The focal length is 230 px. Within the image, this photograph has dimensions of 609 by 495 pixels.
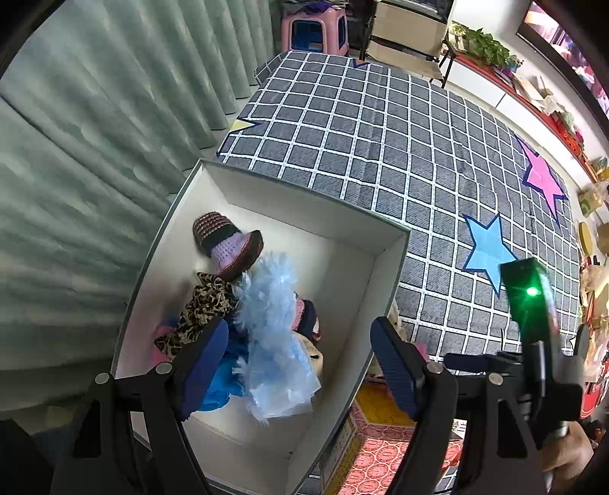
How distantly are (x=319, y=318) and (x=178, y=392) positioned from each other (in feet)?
0.67

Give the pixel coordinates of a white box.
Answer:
(392, 262)

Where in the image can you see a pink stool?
[316, 27]

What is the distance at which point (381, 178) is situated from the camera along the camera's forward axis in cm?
28.9

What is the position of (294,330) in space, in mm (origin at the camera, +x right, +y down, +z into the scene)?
(-4, 65, 208)

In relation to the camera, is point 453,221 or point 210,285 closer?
point 210,285

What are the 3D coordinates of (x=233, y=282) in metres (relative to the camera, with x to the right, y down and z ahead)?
(-0.064, 0.022, 0.223)

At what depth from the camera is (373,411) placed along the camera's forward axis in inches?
5.57

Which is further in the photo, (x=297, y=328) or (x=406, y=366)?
(x=297, y=328)

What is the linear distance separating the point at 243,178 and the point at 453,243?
0.899 ft

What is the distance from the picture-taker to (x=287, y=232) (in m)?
0.28

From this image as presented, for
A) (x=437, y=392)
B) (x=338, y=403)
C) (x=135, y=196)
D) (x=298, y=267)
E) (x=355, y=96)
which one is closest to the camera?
(x=437, y=392)

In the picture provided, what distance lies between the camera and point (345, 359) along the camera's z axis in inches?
8.62

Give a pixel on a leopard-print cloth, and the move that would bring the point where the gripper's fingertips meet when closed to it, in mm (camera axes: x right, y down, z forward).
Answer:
[201, 308], offset (-82, 7, 53)

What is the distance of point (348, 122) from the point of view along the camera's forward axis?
312 millimetres

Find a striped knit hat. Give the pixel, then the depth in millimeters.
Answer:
(228, 243), 228 millimeters

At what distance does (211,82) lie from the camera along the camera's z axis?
2.384ft

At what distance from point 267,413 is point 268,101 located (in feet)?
1.38

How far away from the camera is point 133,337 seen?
0.18 metres

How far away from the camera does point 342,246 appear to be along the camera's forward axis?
26.9cm

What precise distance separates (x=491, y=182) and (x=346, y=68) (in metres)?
0.34
